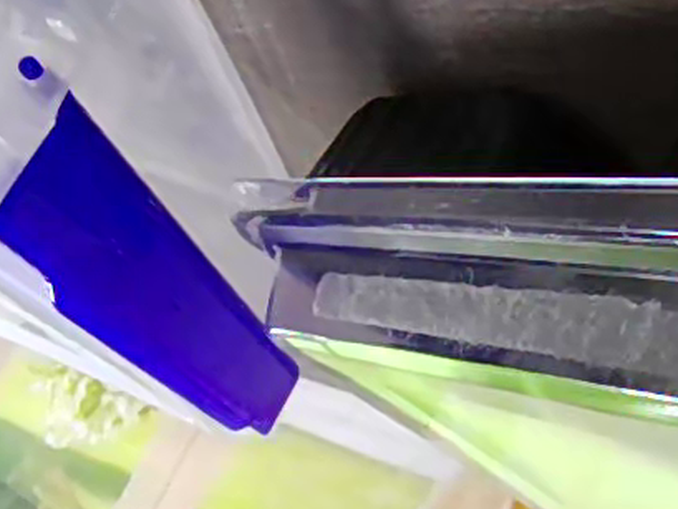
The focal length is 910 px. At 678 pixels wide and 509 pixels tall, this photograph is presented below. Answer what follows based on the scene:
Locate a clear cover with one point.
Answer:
[675,347]

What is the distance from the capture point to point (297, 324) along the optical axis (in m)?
0.175

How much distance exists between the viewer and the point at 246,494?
57.5cm

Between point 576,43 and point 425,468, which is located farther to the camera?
point 425,468

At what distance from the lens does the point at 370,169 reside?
189 mm

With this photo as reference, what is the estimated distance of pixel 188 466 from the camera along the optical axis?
621mm

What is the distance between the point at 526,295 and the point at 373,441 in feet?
1.361

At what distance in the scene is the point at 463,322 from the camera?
147mm

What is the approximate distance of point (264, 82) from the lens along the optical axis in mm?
239

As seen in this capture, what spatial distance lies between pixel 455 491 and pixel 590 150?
0.343 meters

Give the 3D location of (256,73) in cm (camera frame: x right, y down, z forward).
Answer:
(-2.0, -4.3, 23.7)

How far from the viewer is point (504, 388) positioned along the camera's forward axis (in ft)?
0.490

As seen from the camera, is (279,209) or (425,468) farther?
(425,468)

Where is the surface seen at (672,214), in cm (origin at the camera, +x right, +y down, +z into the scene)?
(4.4, -0.5, 11.9)

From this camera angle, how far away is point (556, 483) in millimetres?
196

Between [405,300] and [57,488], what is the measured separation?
601mm

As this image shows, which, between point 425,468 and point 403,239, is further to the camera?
point 425,468
